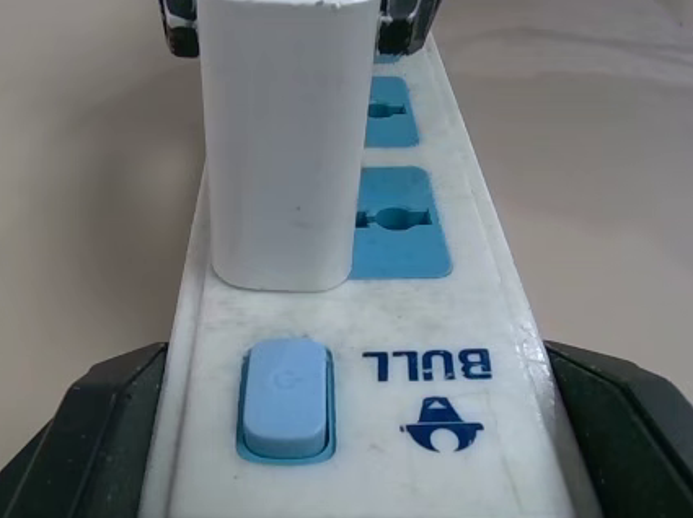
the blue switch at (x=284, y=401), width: Roughly 1.3 cm
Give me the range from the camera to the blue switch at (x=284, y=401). Roughly 8.5 cm
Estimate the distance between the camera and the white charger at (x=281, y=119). Roughly 8.3 cm
